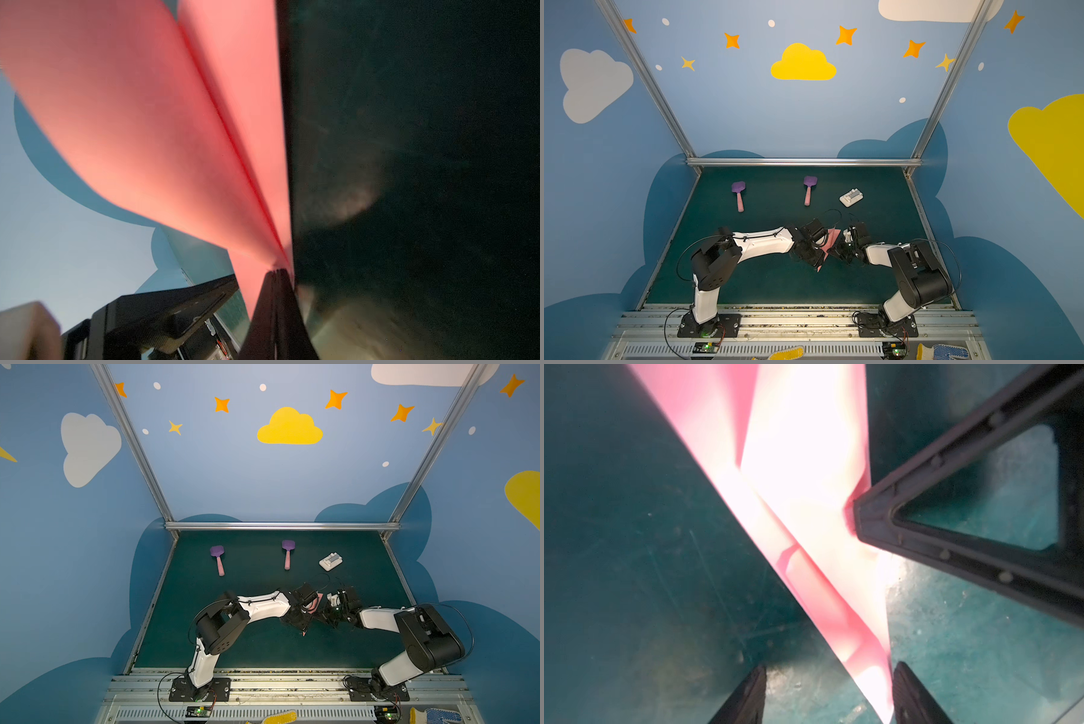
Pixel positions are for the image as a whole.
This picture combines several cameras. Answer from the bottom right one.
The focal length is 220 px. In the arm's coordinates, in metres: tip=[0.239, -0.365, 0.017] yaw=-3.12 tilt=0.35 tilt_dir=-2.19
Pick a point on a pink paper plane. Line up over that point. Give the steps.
Pink paper plane: at (806, 463)
Where the gripper would land: (823, 650)
Offset right in the picture ≈ -0.007 m
Offset up in the picture ≈ 0.076 m
Picture right, in the arm's axes = (cos(yaw), sin(yaw)) = (cos(-3.12), sin(-3.12)) = (-1.000, -0.022)
Picture up, in the arm's axes = (-sin(yaw), cos(yaw)) = (0.022, -1.000)
Move = offset right × picture right + offset up × picture up = -0.007 × (-1.000, -0.022) + 0.076 × (0.022, -1.000) = (0.009, -0.076) m
Goal = tip + move = (0.239, -0.365) + (0.009, -0.076) = (0.248, -0.441) m
Distance to move = √(0.009² + (-0.076)²) = 0.077 m
Lined up already (within 0.02 m)? 0.077 ≥ 0.02, so no
